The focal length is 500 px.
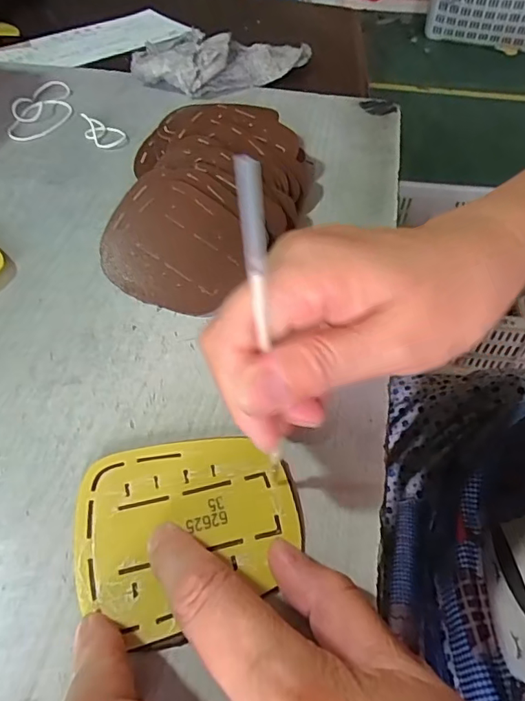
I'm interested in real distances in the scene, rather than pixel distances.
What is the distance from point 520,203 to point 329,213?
0.127 metres

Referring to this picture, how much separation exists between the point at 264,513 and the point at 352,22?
2.089 feet

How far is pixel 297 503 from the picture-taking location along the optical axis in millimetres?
208

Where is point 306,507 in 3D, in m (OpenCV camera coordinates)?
(0.018, 0.063, 0.208)

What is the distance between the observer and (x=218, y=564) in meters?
0.156

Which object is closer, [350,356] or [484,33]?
[350,356]

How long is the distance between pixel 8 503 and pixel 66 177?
23.4 centimetres

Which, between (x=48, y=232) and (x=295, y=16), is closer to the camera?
(x=48, y=232)

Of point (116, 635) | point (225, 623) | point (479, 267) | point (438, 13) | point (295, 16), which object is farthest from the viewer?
point (438, 13)

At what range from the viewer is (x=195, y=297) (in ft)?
0.893

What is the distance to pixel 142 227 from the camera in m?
0.288

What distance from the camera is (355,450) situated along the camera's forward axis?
222 mm

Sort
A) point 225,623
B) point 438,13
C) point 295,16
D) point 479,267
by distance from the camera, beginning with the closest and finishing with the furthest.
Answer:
point 225,623 < point 479,267 < point 295,16 < point 438,13

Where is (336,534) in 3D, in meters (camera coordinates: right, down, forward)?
(0.029, 0.072, 0.202)

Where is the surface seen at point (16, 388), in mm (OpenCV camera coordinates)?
(-116, 17, 239)

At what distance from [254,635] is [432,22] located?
281.6 cm

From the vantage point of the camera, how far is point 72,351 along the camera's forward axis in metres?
0.255

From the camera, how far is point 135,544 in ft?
0.642

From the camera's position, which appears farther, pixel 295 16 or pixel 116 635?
pixel 295 16

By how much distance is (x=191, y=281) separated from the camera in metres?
0.275

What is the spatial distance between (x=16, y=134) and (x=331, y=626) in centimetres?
39.4

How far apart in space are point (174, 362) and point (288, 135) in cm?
20.0

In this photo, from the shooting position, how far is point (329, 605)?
6.57 inches
